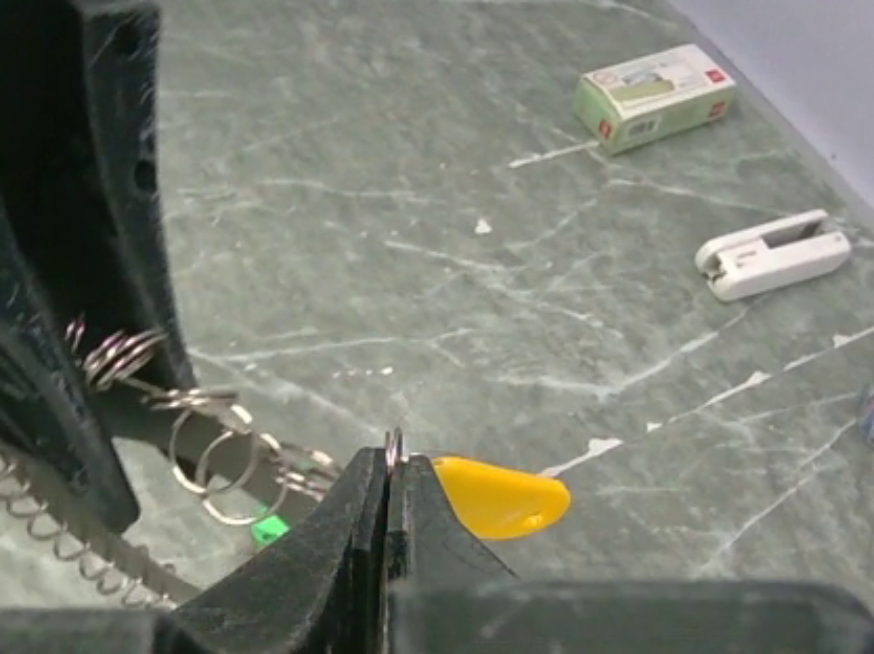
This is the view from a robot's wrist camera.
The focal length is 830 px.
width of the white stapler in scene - 4.3 centimetres
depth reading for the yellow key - 16.5 centimetres
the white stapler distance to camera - 54.7 centimetres
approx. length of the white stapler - 10.1 centimetres
